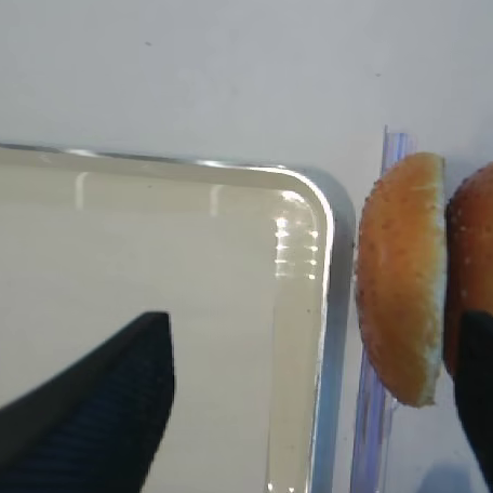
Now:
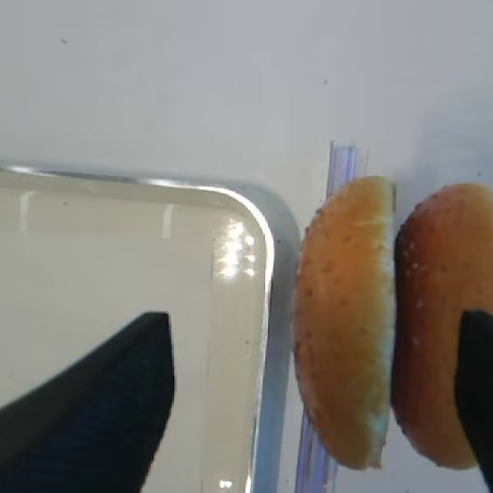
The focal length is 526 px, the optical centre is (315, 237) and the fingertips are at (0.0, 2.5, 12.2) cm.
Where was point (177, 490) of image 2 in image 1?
[247, 439]
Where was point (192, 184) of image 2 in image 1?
[253, 165]
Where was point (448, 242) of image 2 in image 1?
[492, 207]
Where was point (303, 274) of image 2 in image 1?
[364, 232]
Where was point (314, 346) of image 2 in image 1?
[376, 290]
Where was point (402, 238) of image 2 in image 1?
[451, 208]
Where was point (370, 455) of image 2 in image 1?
[424, 388]
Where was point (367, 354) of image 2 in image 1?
[422, 294]
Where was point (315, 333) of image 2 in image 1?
[377, 280]
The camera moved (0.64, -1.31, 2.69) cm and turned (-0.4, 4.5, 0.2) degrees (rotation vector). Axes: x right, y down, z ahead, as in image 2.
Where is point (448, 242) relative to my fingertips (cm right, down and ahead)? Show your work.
In image 1: (492, 207)
Lens distortion: small
Corrected for the turn = (492, 207) rotated by (0.4, -4.5, -0.2) degrees = (447, 204)
Parallax in y = 204 - 242 = -38 px
Pixels from centre = 204 - 237 = -33 px
Depth = (focal length * move down - pixels from centre * move ahead) / parallax = (526 * (-1.31) - (-33) * 2.69) / (-38) = (-689.06 - (-88.77)) / (-38) = -600.29 / (-38) = 15.8 cm
Right of the camera = (x - centre x) * depth / focal length = (448 - 315) * 15.8 / 526 = 4.0 cm
Down from the camera = (y - centre y) * depth / focal length = (242 - 237) * 15.8 / 526 = 0.2 cm
Offset = (right, down, depth) - fingertips = (4.0, 0.2, 15.8) - (0.0, 2.5, 12.2) = (4.0, -2.3, 3.6) cm
If I closed now, would that point be between the fingertips? no
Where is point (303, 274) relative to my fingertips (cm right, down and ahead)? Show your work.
In image 1: (364, 232)
Lens distortion: small
Corrected for the turn = (364, 232) rotated by (0.4, -4.5, -0.2) degrees = (323, 228)
Parallax in y = 228 - 274 = -46 px
Pixels from centre = 228 - 237 = -9 px
Depth = (focal length * move down - pixels from centre * move ahead) / parallax = (526 * (-1.31) - (-9) * 2.69) / (-46) = (-689.06 - (-24.21)) / (-46) = -664.85 / (-46) = 14.5 cm
Right of the camera = (x - centre x) * depth / focal length = (303 - 315) * 14.5 / 526 = -0.3 cm
Down from the camera = (y - centre y) * depth / focal length = (274 - 237) * 14.5 / 526 = 1.0 cm
Offset = (right, down, depth) - fingertips = (-0.3, 1.0, 14.5) - (0.0, 2.5, 12.2) = (-0.3, -1.5, 2.3) cm
If I closed now, would that point be between the fingertips? no
